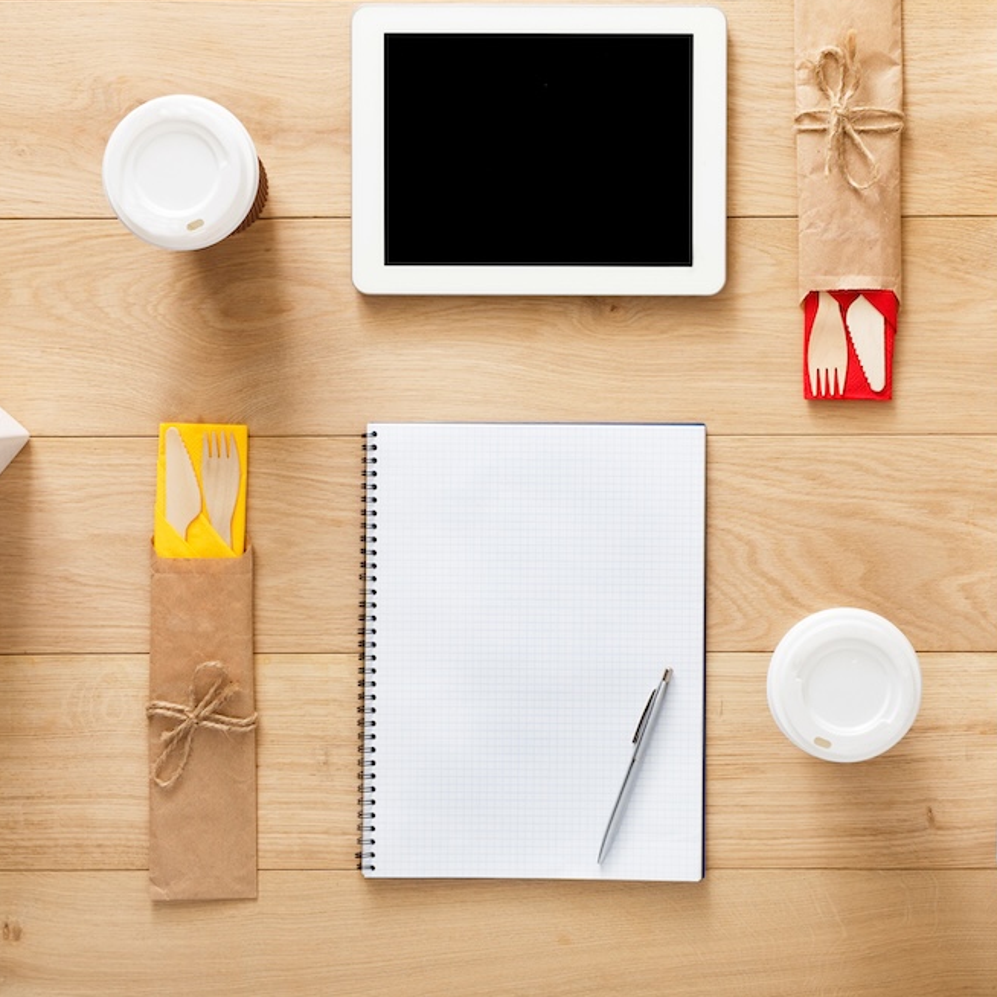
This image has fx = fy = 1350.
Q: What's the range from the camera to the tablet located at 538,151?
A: Approx. 33.8 inches
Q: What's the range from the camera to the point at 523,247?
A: Approx. 34.1 inches
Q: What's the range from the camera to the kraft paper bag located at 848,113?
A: Approx. 34.2 inches
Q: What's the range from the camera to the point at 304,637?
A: Approx. 35.4 inches
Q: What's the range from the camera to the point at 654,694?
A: Approx. 34.8 inches
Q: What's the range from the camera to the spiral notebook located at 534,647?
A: Approx. 35.1 inches
